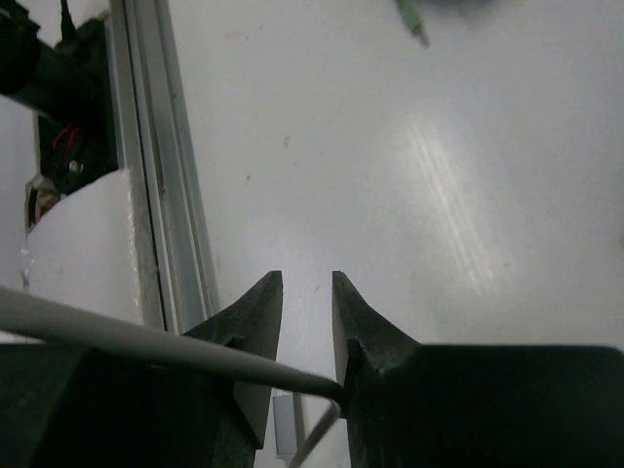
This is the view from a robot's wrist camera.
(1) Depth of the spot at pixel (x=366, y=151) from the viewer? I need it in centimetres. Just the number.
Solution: 26.1
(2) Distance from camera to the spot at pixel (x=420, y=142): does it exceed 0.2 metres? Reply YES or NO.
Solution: YES
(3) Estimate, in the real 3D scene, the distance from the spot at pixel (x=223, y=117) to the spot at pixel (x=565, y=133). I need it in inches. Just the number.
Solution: 9.7
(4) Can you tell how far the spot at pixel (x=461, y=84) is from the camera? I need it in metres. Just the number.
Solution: 0.246
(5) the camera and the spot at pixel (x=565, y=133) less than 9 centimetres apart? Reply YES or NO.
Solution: NO
